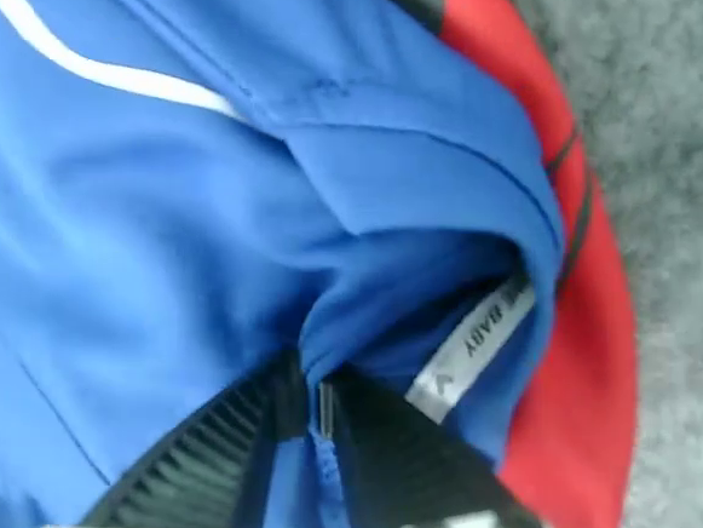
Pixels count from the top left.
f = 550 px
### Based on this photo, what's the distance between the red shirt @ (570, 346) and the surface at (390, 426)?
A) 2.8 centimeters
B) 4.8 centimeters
B)

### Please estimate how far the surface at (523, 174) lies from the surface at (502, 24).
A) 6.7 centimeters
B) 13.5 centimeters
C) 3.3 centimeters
C)

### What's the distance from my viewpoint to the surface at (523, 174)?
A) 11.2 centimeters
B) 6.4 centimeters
A)

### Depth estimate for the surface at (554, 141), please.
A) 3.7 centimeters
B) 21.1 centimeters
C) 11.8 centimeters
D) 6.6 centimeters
C)

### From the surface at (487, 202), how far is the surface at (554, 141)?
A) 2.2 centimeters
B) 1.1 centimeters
A)

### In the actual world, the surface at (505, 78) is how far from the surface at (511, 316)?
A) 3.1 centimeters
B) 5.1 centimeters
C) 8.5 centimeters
B)

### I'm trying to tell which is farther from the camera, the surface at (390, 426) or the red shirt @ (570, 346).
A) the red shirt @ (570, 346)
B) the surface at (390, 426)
A)

